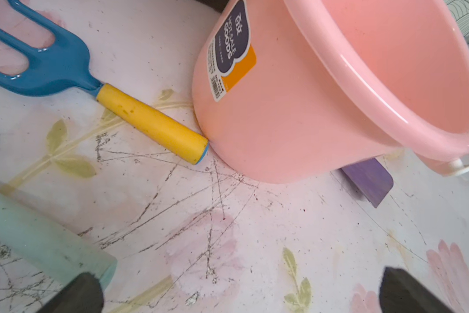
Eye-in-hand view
Which way must you shift to be aligned with the pink bucket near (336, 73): left or right? Reply in plain English.
My answer: right.
Estimate how much forward motion is left before the fingertips draw even with the pink bucket. Reply in plain English.
74 millimetres from the fingertips.
How far is the pink bucket from the tool's pointing line, up or down, in the wrist camera image? Reply in plain English.
Just 42 millimetres up.
